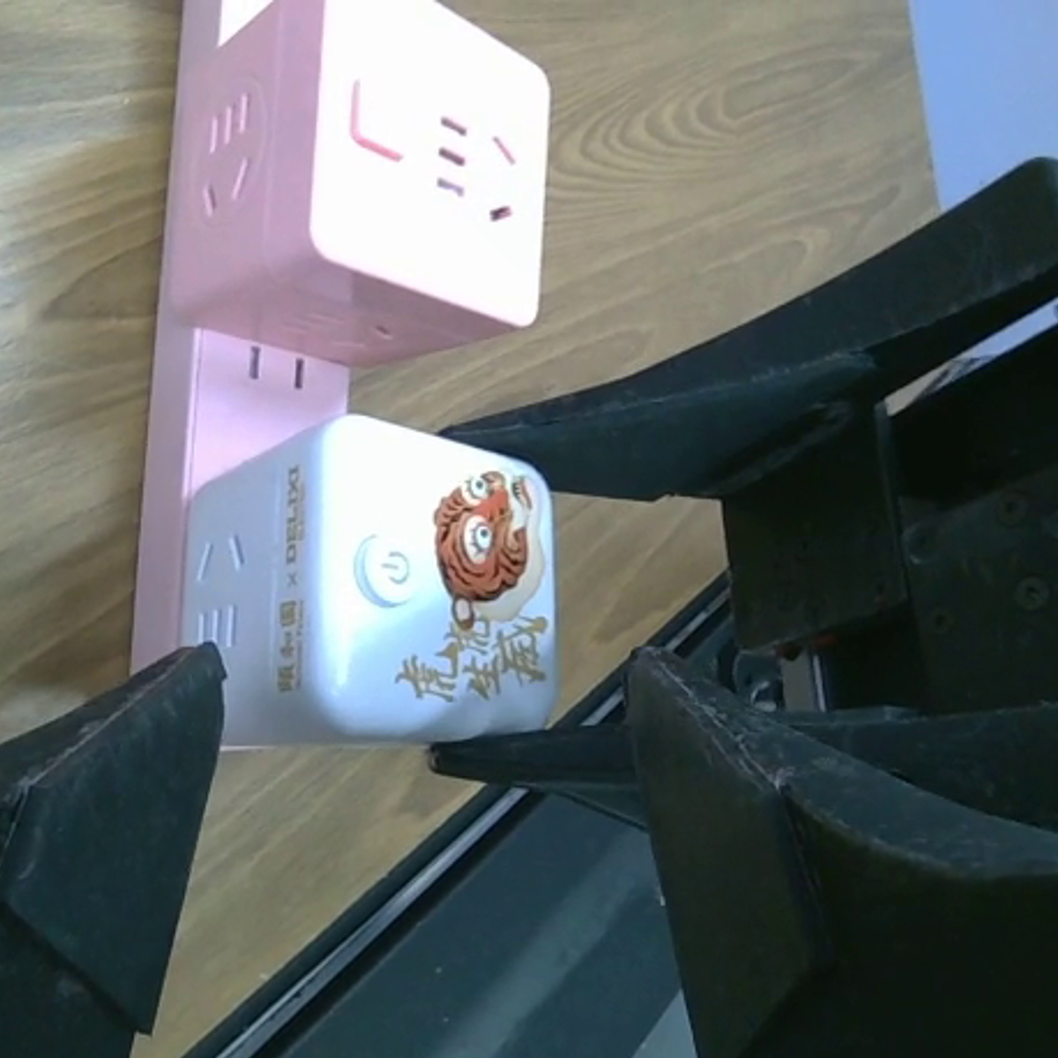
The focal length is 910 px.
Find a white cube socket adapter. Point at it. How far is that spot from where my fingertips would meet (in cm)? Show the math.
Where the fingertips would meet: pixel (424, 666), depth ≈ 14.9 cm
White cube socket adapter: pixel (373, 594), depth ≈ 15.1 cm
Ahead = object depth − fingertip depth = 15.1 − 14.9 = 0.2 cm
Right of the fingertips ≈ -0.9 cm
Down from the fingertips ≈ -1.2 cm
Total distance = √(ahead² + right² + down²) = √(0.2² + (-0.9)² + (-1.2)²) = 1.5 cm
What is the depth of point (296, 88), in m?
0.165
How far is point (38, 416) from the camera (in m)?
0.210
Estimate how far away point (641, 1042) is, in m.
0.368
